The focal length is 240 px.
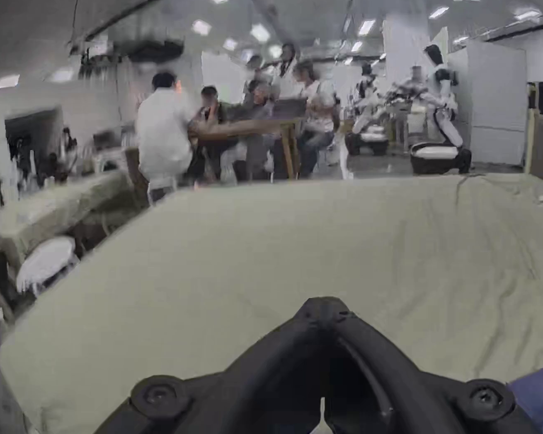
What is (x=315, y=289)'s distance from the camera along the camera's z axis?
1.438 feet

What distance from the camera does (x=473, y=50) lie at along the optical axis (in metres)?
1.630

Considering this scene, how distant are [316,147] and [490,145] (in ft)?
8.086

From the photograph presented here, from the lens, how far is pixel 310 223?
0.691m

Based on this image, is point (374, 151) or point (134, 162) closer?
point (134, 162)

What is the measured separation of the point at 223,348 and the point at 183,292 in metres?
0.186

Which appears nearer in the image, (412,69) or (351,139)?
(351,139)

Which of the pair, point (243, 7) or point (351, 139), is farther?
point (243, 7)

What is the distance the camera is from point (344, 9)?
17.652ft

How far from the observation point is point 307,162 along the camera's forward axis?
2096 millimetres

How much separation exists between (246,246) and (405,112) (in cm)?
366.8

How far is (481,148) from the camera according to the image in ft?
7.007

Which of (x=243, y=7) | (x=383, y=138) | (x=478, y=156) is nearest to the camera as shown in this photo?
(x=478, y=156)

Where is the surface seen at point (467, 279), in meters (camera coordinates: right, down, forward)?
(0.378, 0.135, 0.345)

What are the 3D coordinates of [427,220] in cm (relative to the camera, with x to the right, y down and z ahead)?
(44.5, 1.7, 57.4)

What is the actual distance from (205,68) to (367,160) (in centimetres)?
557.5

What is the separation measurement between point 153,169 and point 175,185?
19.8cm

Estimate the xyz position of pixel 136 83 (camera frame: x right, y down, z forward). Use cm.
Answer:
(-441.6, -394.0, 589.2)

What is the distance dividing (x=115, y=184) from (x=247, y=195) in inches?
51.41

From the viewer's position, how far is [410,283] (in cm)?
38.9

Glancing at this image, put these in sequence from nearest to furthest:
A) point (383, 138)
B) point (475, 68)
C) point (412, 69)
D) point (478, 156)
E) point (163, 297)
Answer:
1. point (163, 297)
2. point (475, 68)
3. point (478, 156)
4. point (383, 138)
5. point (412, 69)

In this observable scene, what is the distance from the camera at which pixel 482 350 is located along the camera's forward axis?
0.214 metres

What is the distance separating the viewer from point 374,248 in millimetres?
519
